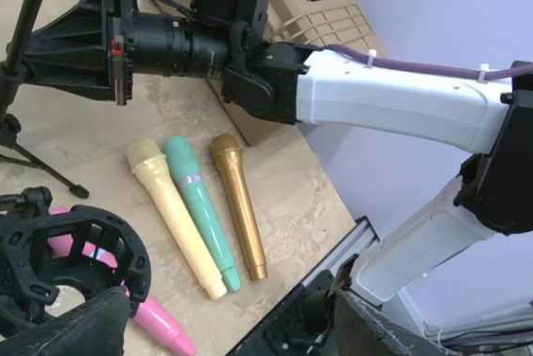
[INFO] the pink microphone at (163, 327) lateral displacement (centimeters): 9.7 left
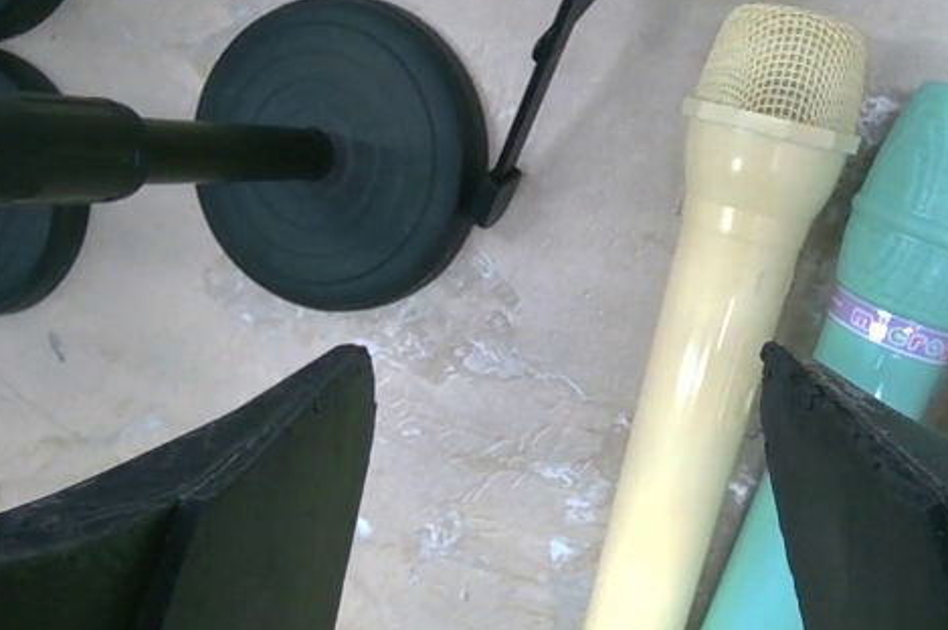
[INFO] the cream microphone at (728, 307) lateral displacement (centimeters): 4.6 right
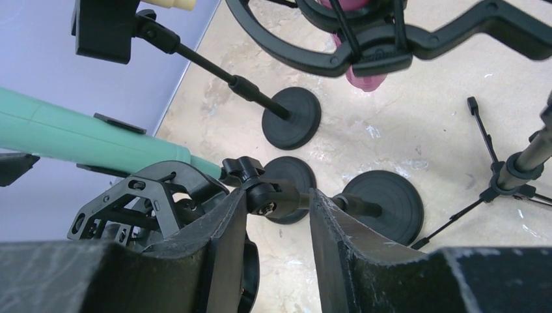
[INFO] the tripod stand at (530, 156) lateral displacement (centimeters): 14.9 right
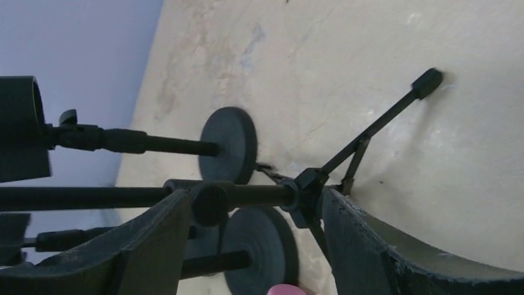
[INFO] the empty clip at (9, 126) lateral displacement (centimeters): 18.8 left
